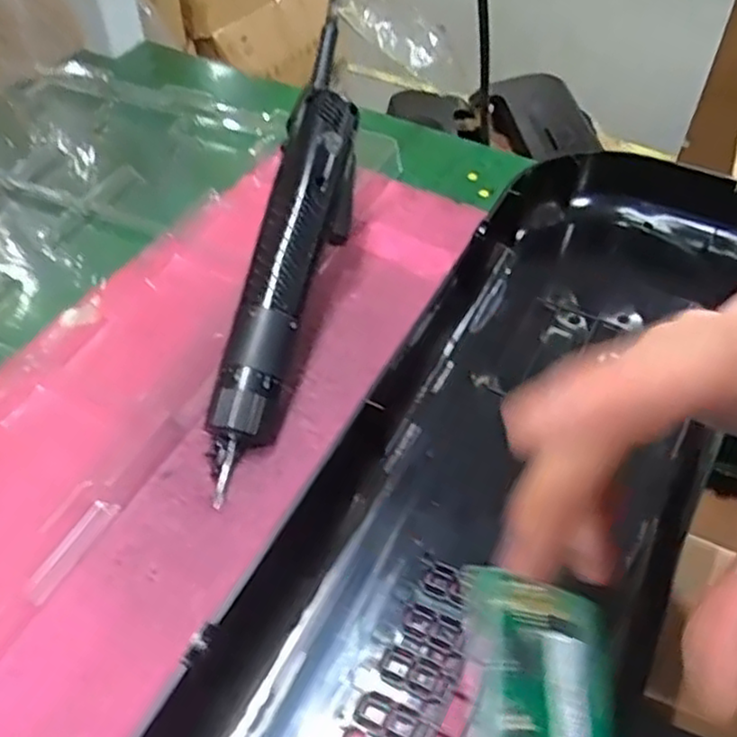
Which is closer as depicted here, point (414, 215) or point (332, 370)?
point (332, 370)

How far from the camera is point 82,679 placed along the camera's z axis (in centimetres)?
27.6

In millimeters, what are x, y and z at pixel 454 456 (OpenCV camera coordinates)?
(41, 42, 340)

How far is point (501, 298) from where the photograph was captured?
40.2 centimetres

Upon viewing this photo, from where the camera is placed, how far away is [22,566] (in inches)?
12.01

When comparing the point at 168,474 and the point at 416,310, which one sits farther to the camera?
the point at 416,310

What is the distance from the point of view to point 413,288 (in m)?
0.42

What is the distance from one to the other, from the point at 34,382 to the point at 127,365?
4.7 cm

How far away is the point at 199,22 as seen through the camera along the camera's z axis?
4.941 ft

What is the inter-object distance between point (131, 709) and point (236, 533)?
0.263 ft

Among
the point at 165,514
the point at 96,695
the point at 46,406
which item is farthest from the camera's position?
the point at 46,406

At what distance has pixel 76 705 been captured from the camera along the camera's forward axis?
0.27 m

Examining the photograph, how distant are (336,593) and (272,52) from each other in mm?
1598

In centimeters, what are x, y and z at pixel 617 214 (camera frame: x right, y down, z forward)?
(15.6, -9.6, 44.3)

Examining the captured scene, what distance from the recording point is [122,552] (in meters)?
0.31

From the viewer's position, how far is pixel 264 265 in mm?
355

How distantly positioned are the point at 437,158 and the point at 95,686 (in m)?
0.40

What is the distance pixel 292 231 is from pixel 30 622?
8.27 inches

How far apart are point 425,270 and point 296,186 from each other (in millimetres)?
100

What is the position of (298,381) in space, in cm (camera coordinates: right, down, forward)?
(-3.7, 0.7, 37.4)

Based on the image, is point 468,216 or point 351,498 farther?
point 468,216

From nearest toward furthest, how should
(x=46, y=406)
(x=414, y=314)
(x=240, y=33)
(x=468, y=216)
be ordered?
(x=46, y=406)
(x=414, y=314)
(x=468, y=216)
(x=240, y=33)

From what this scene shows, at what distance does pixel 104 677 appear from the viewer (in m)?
0.28
